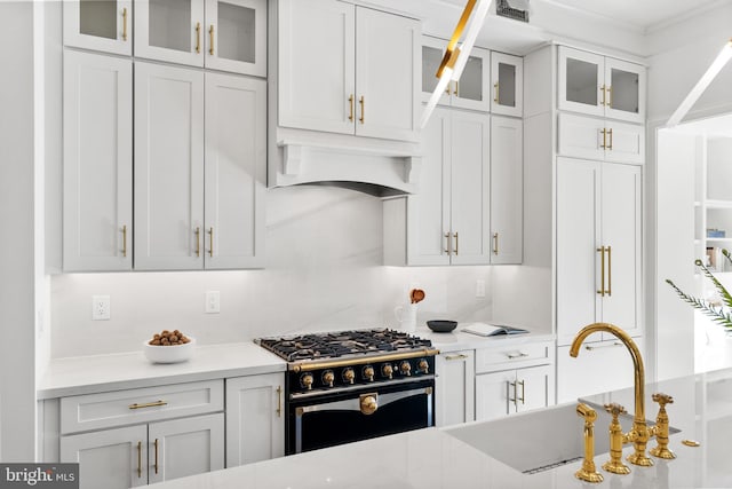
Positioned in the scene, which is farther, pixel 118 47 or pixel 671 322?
pixel 671 322

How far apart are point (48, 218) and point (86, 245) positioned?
0.60 ft

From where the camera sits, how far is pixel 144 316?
2.69m

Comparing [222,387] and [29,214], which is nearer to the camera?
[29,214]

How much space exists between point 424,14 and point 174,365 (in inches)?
88.2

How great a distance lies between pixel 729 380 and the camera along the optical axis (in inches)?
81.7

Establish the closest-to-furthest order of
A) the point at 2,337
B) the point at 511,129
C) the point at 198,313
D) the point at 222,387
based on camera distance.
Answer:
the point at 2,337, the point at 222,387, the point at 198,313, the point at 511,129

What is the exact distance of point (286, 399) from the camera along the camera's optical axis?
2414 mm

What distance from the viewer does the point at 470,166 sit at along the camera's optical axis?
10.9ft

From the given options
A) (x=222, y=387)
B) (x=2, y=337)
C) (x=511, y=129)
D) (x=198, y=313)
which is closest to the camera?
(x=2, y=337)

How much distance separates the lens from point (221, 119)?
8.54ft

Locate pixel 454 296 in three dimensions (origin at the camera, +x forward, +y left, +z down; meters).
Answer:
(3.59, -0.60, 0.35)

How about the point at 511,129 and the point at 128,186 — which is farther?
the point at 511,129

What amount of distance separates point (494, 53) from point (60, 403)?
3030 millimetres

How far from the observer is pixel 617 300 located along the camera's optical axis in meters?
3.55

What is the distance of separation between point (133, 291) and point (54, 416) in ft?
2.53

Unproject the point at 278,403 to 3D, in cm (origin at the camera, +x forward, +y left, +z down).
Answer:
(240, 39, 72)

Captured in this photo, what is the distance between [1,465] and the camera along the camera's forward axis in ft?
6.04

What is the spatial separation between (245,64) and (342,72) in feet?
1.61

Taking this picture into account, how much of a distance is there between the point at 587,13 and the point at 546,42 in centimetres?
36

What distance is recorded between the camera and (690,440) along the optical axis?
4.69 feet

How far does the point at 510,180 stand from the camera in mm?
3498

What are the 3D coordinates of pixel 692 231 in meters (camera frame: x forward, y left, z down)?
(3.79, -2.32, -0.09)
